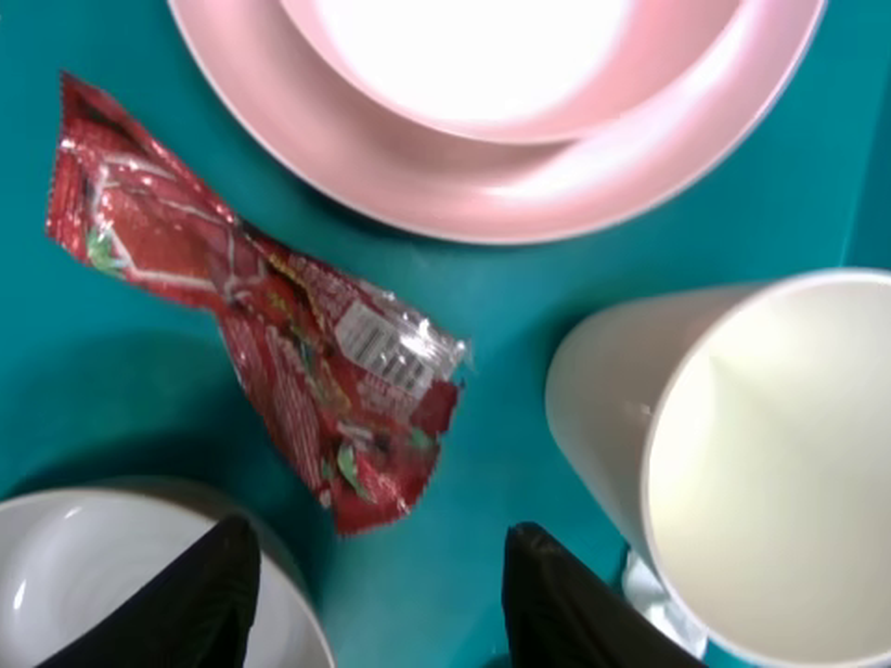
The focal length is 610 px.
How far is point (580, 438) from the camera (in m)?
0.156
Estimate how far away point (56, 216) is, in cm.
16.7
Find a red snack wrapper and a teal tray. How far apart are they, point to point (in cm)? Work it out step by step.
Red snack wrapper: pixel (348, 362), depth ≈ 17.0 cm
Teal tray: pixel (82, 392), depth ≈ 18.4 cm
Difference in the image plane ≈ 8.3 cm
Depth difference = 18.4 − 17.0 = 1.4 cm
Straight-line distance = √(difference in the image plane² + depth difference²) = √(8.3² + 1.4²) = 8.4 cm
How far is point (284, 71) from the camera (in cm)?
16.8
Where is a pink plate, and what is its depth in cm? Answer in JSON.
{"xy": [453, 188], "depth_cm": 17.3}
